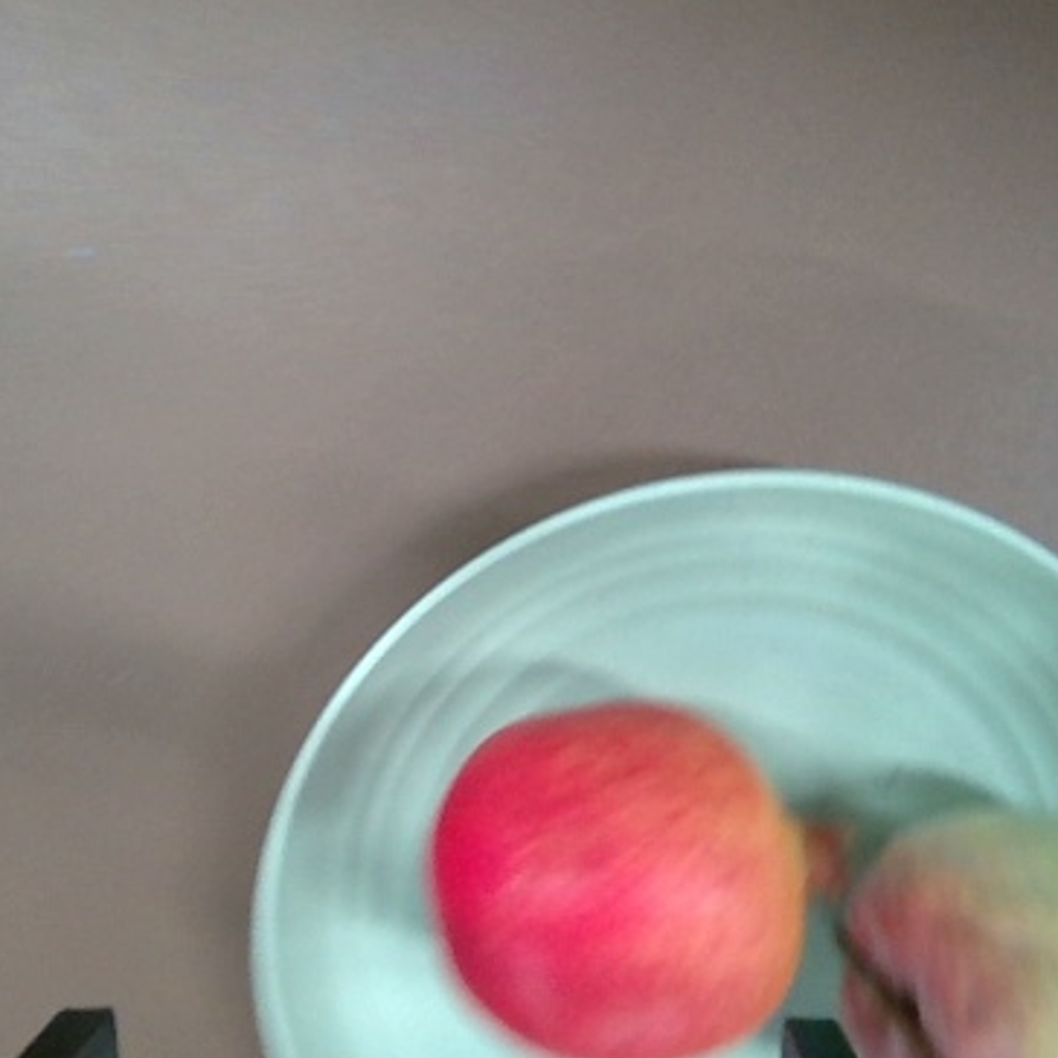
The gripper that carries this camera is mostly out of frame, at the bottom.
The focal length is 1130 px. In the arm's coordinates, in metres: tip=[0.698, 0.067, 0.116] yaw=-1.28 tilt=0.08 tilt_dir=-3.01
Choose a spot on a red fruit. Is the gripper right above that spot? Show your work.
Red fruit: at (620, 867)
Going straight down, the gripper lands at: (476, 902)
Offset right in the image ≈ 0.027 m
Offset up in the image ≈ 0.009 m
Image right, in the arm's axes = (cos(yaw), sin(yaw)) = (cos(-1.28), sin(-1.28)) = (0.287, -0.958)
Image up, in the arm's axes = (-sin(yaw), cos(yaw)) = (0.958, 0.287)
Move = offset right · image right + offset up · image up = 0.027 · (0.287, -0.958) + 0.009 · (0.958, 0.287) = (0.016, -0.023) m
Target = tip + move = (0.698, 0.067) + (0.016, -0.023) = (0.714, 0.044) m
Distance to move = √(0.016² + (-0.023)²) = 0.028 m
Lined up (within 0.02 m)? 0.028 ≥ 0.02, so no
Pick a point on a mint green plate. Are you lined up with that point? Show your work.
Mint green plate: at (905, 655)
Going straight down, the gripper lands at: (476, 902)
Offset right in the image ≈ 0.097 m
Offset up in the image ≈ 0.034 m
Image right, in the arm's axes = (cos(yaw), sin(yaw)) = (cos(-1.28), sin(-1.28)) = (0.287, -0.958)
Image up, in the arm's axes = (-sin(yaw), cos(yaw)) = (0.958, 0.287)
Move = offset right · image right + offset up · image up = 0.097 · (0.287, -0.958) + 0.034 · (0.958, 0.287) = (0.060, -0.083) m
Target = tip + move = (0.698, 0.067) + (0.060, -0.083) = (0.758, -0.016) m
Distance to move = √(0.060² + (-0.083)²) = 0.102 m
Lined up (within 0.02 m)? 0.102 ≥ 0.02, so no
